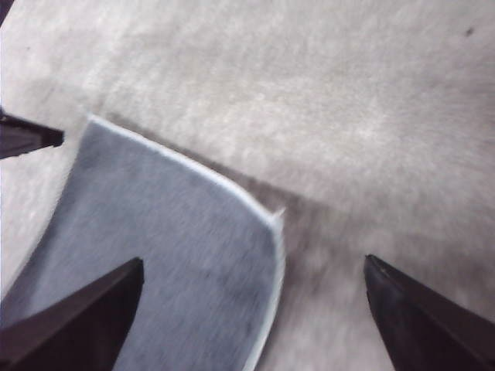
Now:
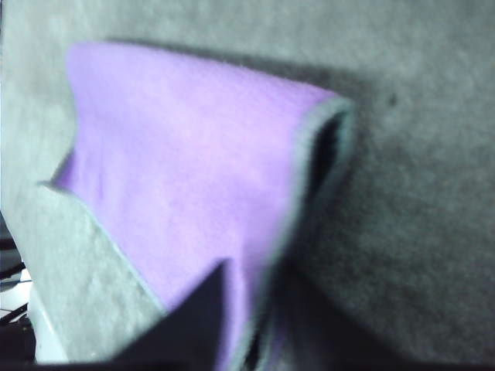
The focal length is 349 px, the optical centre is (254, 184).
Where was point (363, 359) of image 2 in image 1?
on the gripper
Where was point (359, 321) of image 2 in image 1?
on the gripper
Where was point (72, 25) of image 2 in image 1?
[20, 205]
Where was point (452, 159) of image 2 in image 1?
out of view
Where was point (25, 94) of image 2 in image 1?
out of view
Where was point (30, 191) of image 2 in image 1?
out of view
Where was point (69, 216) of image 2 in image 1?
out of view
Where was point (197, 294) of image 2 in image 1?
on the gripper
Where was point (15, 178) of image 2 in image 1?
out of view
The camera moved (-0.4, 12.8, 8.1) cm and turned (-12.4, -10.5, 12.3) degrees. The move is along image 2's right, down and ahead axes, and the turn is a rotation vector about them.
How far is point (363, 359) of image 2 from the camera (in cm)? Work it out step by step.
Match in image 1: it moves with the camera, so can't triangulate
Depth by eye ≈ 7.0 cm
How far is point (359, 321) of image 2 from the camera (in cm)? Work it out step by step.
Match in image 1: it moves with the camera, so can't triangulate
Depth by eye ≈ 8.1 cm
